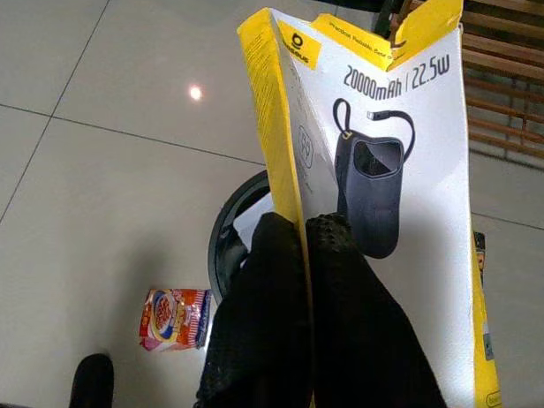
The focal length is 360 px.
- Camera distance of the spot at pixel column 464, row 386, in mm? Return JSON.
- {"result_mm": 112}
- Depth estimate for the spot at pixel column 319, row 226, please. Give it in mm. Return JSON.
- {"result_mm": 82}
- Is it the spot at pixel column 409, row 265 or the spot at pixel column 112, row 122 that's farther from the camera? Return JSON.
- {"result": "spot at pixel column 112, row 122"}
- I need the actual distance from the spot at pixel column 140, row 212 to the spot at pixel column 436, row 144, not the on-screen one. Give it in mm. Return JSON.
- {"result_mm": 662}
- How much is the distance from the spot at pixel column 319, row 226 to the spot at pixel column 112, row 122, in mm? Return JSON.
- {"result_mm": 798}
